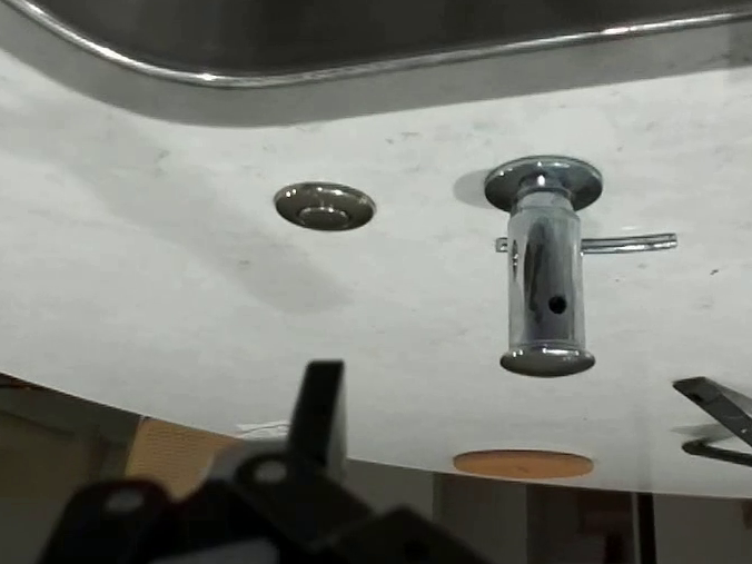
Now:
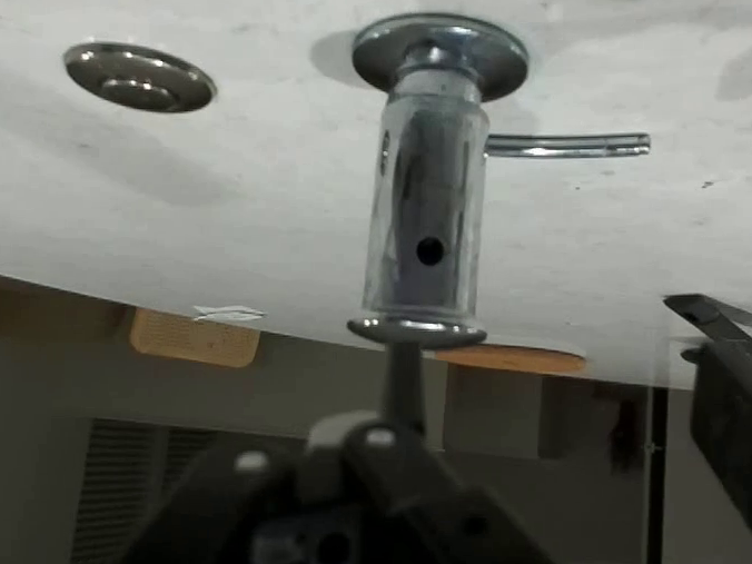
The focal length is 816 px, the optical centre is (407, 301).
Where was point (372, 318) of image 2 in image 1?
[517, 350]
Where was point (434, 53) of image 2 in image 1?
[541, 180]
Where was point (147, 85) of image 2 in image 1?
[331, 209]
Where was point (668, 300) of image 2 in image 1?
[676, 385]
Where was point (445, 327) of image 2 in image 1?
[570, 352]
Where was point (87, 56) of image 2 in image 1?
[291, 192]
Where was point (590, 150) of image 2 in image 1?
[635, 246]
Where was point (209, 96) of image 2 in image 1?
[370, 216]
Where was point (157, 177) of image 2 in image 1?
[287, 287]
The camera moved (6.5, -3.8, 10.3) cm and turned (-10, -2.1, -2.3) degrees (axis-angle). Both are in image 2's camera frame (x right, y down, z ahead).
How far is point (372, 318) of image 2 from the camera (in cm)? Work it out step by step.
Same point in image 1: (517, 350)
Lens distortion: small
Without the rotation = (517, 350) rotated by (10, 2.1, 2.3) degrees = (549, 212)
Parallax in x = 549 - 372 = 177 px
Pixels from centre = 549 - 407 = 142 px
Depth = (focal length * move right - pixels from centre * move ahead) / parallax = (816 * 6.5 - 142 * 10.3) / 177 = (5304 - 1462.6) / 177 = 3841.4 / 177 = 21.7 cm
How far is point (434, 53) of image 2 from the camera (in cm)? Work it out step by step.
Same point in image 1: (541, 180)
Lens distortion: small
Without the rotation = (541, 180) rotated by (10, 2.1, 2.3) degrees = (586, 34)
Parallax in x = 586 - 434 = 152 px
Pixels from centre = 586 - 407 = 179 px
Depth = (focal length * move right - pixels from centre * move ahead) / parallax = (816 * 6.5 - 179 * 10.3) / 152 = (5304 - 1843.7) / 152 = 3460.3 / 152 = 22.8 cm
